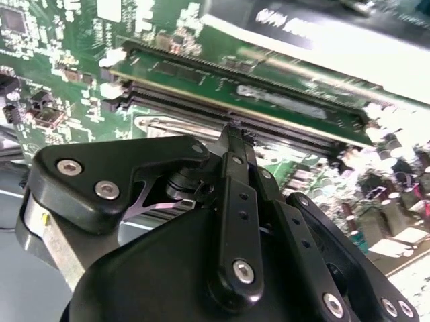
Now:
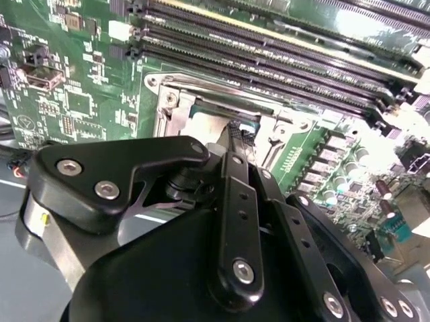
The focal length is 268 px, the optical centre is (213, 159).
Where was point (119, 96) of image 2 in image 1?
[114, 132]
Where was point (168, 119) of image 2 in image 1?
hidden
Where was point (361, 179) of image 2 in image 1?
[328, 201]
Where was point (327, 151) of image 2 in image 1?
[295, 181]
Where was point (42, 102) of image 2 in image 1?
[48, 134]
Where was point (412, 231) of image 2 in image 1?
[369, 249]
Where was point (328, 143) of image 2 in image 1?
[295, 175]
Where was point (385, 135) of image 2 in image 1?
[340, 175]
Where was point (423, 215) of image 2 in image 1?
[378, 236]
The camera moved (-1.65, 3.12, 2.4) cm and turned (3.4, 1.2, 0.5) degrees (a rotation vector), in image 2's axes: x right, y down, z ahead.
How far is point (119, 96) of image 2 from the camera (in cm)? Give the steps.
Same point in image 1: (114, 132)
Lens distortion: small
Without the rotation = (114, 132) rotated by (-3.4, -1.2, -0.5) degrees = (108, 149)
Disparity in y = 149 - 96 = 53 px
Pixels from centre = 149 - 159 = -10 px
Depth = (focal length × move down - pixels from centre × move ahead) / disparity = (268 × 3.12 - (-10) × 2.4) / 53 = (836.16 - (-24)) / 53 = 860.16 / 53 = 16.2 cm
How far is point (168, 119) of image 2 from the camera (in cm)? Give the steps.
Same point in image 1: hidden, so can't triangulate
Depth by eye ≈ 16.6 cm
